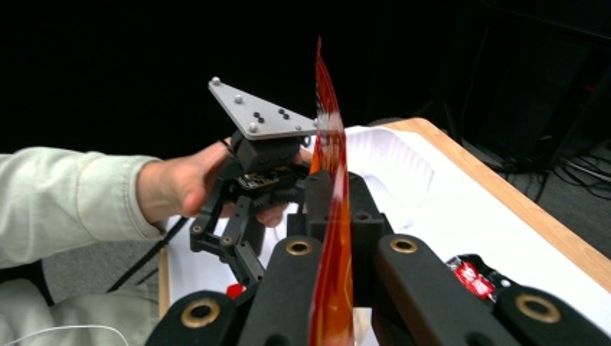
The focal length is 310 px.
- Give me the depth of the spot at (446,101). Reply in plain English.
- The depth is 159.9 centimeters.
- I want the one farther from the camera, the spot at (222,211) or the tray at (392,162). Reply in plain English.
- It would be the tray at (392,162).
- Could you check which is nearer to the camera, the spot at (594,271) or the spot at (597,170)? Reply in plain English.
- The spot at (594,271).
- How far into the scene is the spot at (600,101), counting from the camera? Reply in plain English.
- Its depth is about 132.9 centimeters.
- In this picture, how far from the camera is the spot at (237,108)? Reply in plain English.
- 22.2 centimeters from the camera.
